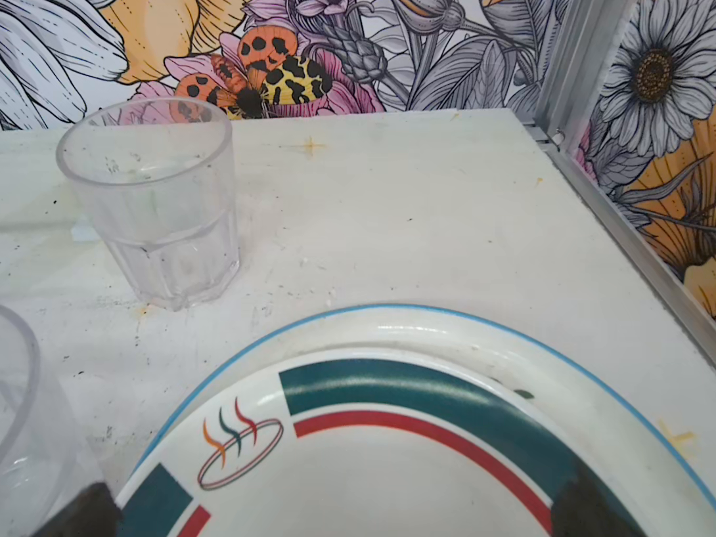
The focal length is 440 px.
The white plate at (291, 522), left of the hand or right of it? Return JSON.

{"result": "left"}

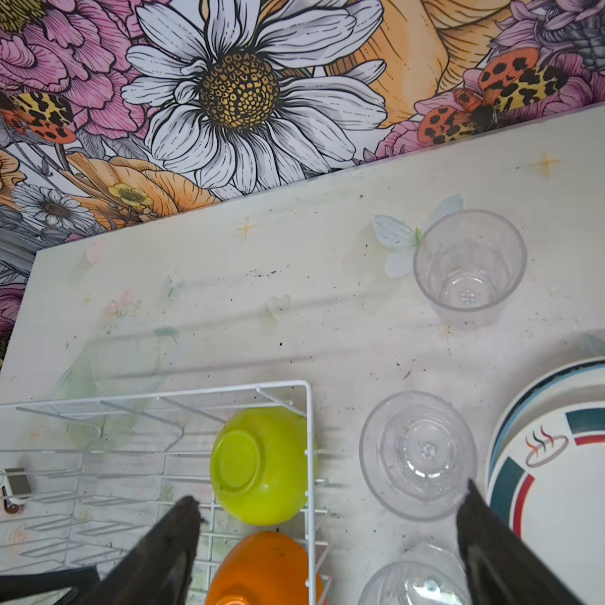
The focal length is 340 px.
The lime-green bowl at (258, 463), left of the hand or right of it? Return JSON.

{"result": "left"}

